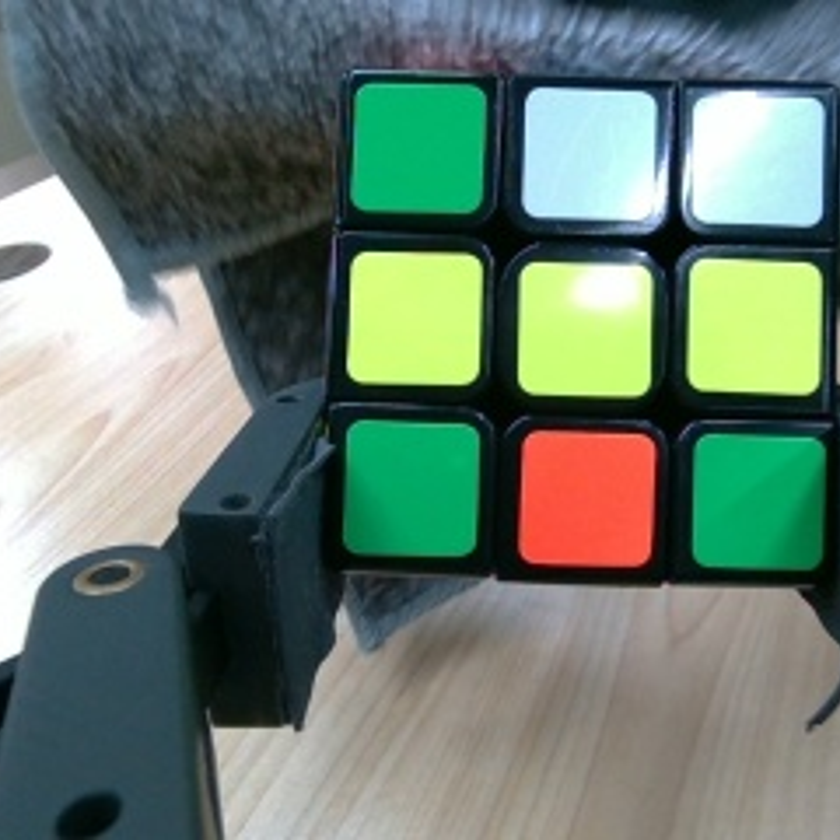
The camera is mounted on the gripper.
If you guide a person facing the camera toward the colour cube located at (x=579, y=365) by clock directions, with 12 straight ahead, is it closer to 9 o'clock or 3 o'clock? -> 9 o'clock
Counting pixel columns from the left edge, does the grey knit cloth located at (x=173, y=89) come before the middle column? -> yes
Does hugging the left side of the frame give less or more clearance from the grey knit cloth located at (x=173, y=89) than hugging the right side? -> less
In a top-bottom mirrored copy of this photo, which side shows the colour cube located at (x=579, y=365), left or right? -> right
